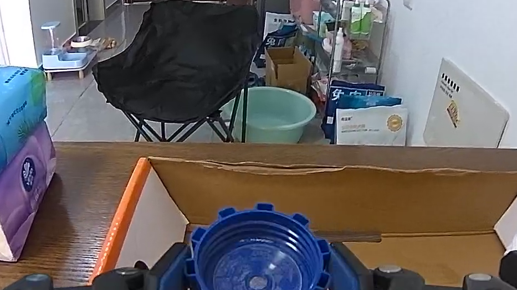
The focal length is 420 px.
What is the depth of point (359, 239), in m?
0.330
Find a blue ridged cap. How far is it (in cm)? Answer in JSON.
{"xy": [257, 267], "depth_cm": 15.0}
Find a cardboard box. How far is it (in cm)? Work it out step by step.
Location: (288, 70)
Edges: (266, 70), (311, 70)
Apparent span = 311 − 266 = 45 px
Physical span ≈ 23.4 cm
Depth = focal length × physical span / apparent span = 420 × 23.4 / 45 = 218.4 cm
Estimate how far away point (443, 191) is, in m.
0.314
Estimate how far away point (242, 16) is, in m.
1.452
